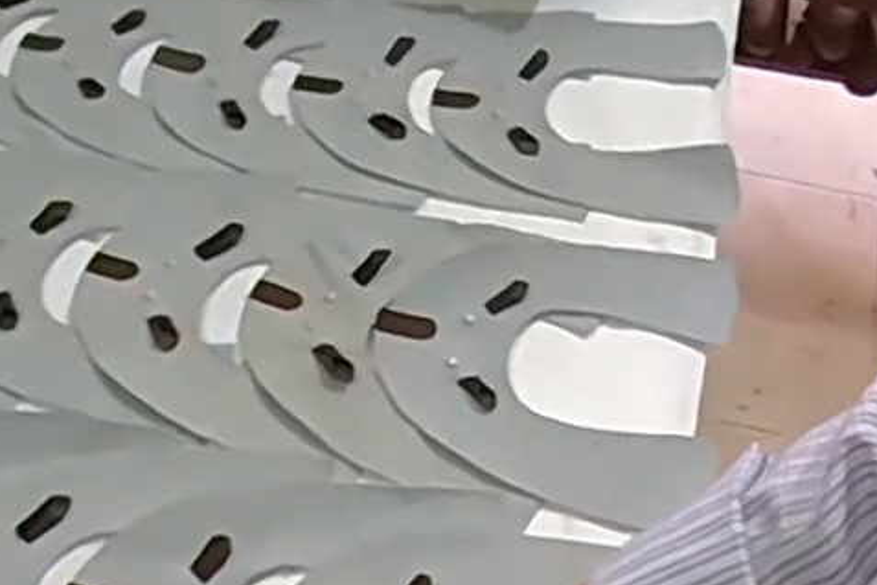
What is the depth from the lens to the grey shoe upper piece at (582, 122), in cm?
66.8
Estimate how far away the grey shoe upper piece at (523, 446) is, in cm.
56.7
